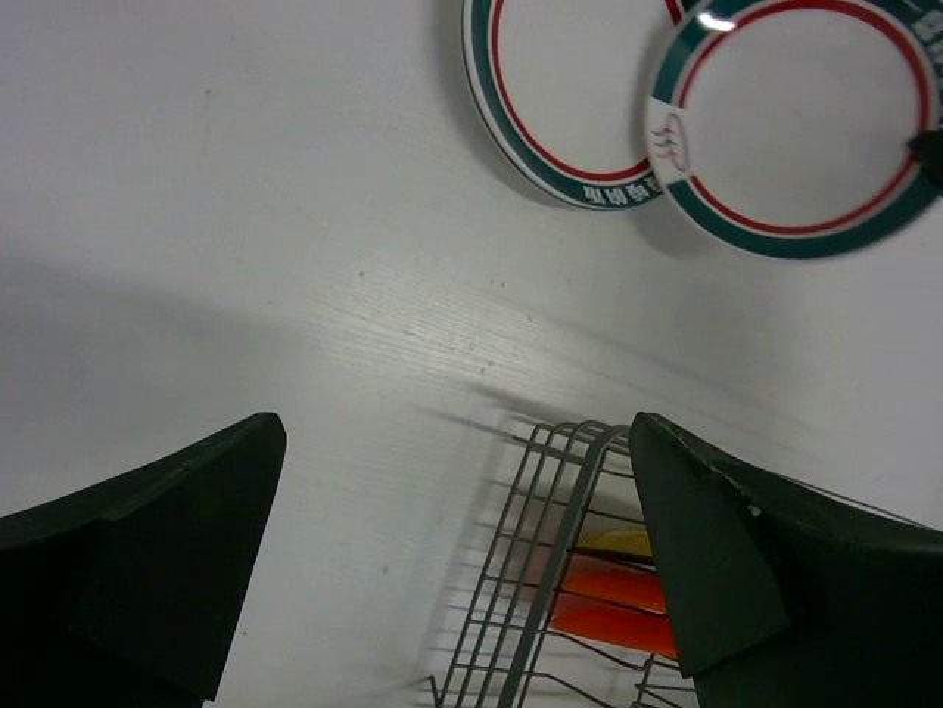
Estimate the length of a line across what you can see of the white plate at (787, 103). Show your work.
Actual span ≈ 17.9 cm
Edges: (646, 129), (929, 129)
Span in pixels = 929 - 646 = 283 px
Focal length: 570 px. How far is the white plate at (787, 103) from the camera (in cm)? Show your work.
Distance from the camera = focal length * actual span / span in pixels = 570 * 17.9 / 283 = 36.1 cm
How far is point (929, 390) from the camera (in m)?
0.592
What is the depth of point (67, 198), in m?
0.280
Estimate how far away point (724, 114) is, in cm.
40.2
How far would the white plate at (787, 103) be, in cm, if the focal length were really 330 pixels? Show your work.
Distance from the camera = focal length * actual span / span in pixels = 330 * 17.9 / 283 = 20.9 cm
